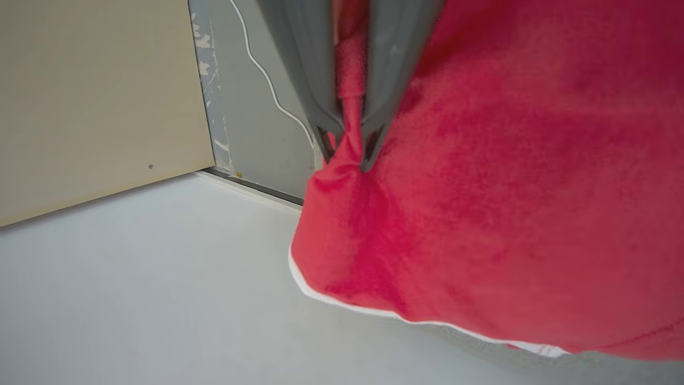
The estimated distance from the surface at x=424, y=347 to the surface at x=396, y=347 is 3.6 centimeters.
